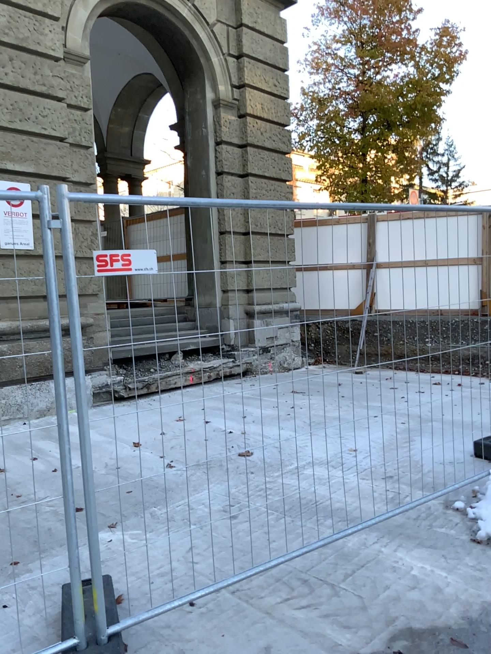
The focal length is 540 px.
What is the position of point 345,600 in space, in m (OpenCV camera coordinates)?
(0.49, 1.36, 2.62)

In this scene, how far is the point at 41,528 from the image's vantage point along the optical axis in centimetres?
363

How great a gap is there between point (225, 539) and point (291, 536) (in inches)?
16.1

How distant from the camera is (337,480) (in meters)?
4.10

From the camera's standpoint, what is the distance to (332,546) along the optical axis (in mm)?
3145

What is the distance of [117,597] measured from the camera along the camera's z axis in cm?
272

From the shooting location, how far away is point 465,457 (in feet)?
14.0

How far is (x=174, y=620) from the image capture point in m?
2.50

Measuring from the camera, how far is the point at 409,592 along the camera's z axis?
8.71 ft

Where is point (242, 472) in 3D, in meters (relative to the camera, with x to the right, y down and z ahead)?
(-0.01, 1.22, 4.32)

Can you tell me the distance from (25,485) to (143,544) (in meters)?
1.59

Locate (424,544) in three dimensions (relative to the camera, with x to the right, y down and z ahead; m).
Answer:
(1.03, 1.29, 3.11)

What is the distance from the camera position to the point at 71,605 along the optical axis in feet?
7.17

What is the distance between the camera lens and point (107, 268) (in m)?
2.21
